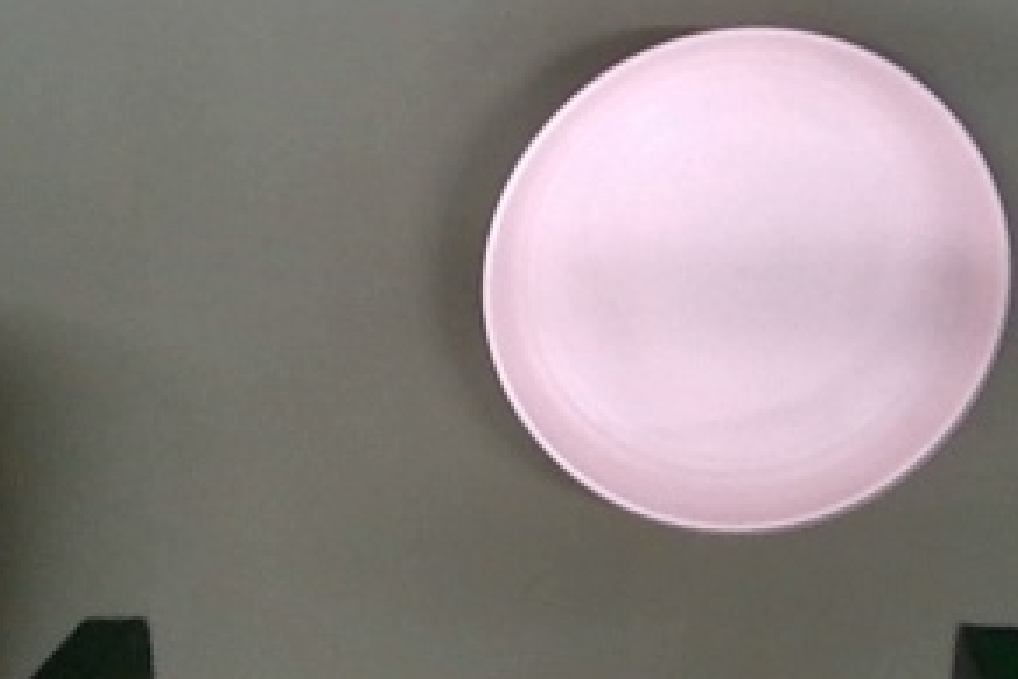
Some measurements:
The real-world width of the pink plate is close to 20.0 centimetres.
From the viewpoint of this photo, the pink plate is 52.9 centimetres away.
